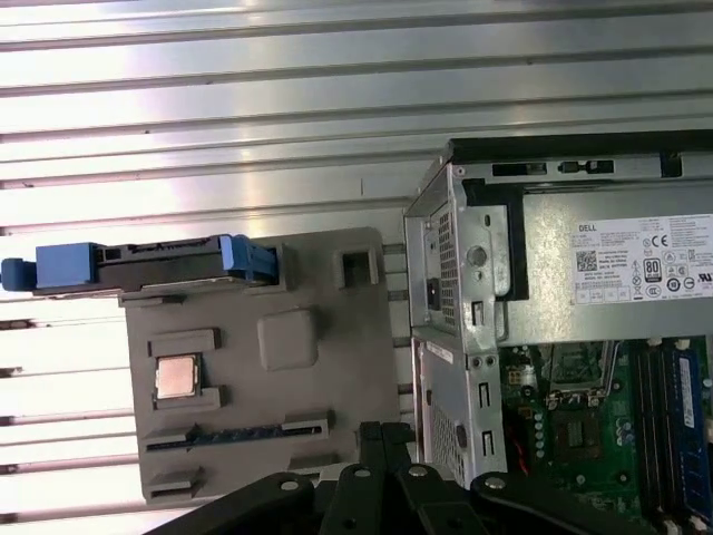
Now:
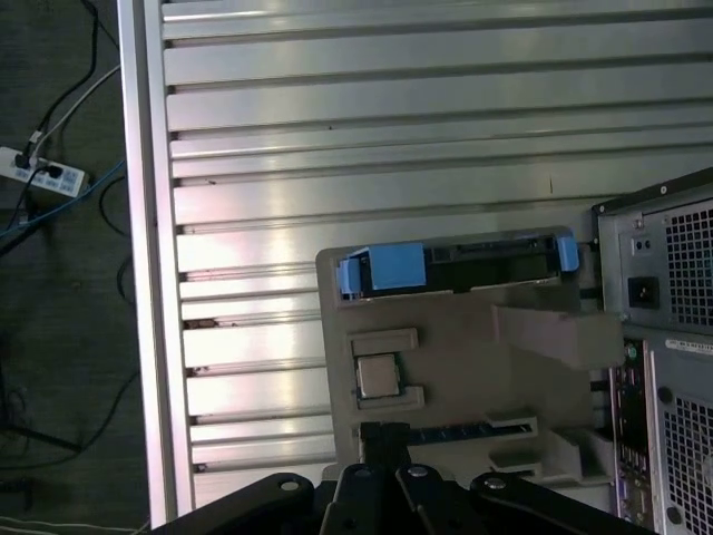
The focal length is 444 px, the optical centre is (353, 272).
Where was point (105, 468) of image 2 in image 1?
hidden
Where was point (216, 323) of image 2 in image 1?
[30, 324]
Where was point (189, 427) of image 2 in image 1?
[1, 428]
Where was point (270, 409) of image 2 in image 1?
[83, 410]
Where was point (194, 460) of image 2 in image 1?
[3, 462]
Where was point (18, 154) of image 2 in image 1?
out of view
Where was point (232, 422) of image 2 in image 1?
[42, 422]
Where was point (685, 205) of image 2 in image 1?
[443, 205]
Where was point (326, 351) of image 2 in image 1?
[130, 352]
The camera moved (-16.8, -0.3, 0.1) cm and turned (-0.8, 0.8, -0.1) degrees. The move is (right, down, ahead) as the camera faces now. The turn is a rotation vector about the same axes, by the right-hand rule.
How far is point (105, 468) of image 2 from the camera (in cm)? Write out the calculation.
Same point in image 1: hidden, so can't triangulate
Depth by eye ≈ 117.5 cm
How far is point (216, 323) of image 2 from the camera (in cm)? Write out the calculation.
Same point in image 1: (30, 324)
Lens distortion: small
Without the rotation = (30, 324) rotated by (0.8, -0.8, 0.1) degrees = (21, 318)
Shift in x = 21 - 216 = -195 px
Pixels from centre = 21 - 353 = -332 px
Depth = (focal length * move right - pixels from centre * move ahead) / shift = (444 * (-16.8) - (-332) * 0.1) / (-195) = (-7459.2 - (-33.2)) / (-195) = -7426 / (-195) = 38.1 cm
